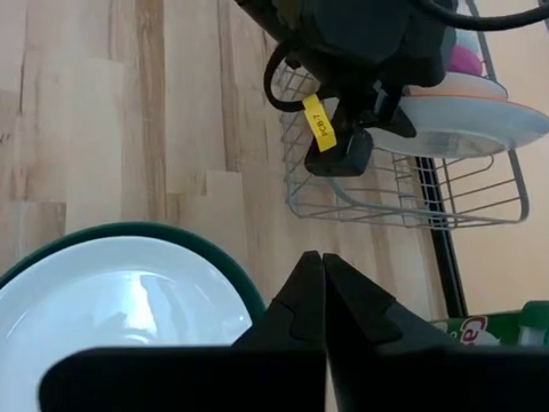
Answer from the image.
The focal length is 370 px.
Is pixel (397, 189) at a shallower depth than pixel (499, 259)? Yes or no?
Yes
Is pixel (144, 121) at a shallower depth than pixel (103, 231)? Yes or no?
No
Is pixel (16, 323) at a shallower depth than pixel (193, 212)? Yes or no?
Yes
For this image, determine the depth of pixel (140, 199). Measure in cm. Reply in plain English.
About 38.2 cm.
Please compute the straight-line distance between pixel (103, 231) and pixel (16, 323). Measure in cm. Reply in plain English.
The distance is about 9.1 cm.
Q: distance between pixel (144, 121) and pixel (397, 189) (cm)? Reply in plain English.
I'd say 37.2 cm.
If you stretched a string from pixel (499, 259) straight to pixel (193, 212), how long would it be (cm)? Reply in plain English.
Somewhere around 56.8 cm.
